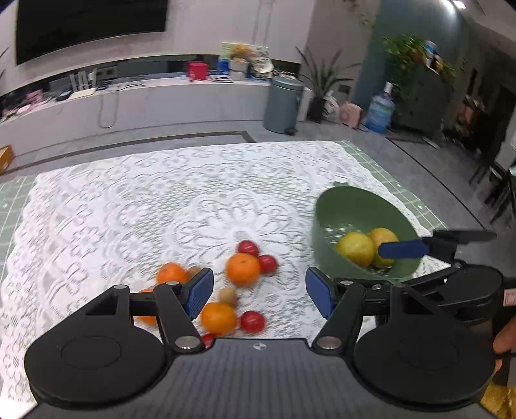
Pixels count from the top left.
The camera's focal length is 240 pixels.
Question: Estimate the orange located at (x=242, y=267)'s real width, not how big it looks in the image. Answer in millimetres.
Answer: Somewhere near 45mm.

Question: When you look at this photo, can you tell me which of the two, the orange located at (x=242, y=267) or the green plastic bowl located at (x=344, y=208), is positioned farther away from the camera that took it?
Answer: The green plastic bowl, by depth.

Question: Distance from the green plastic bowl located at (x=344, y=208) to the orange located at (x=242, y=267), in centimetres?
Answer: I'd say 22.9cm.

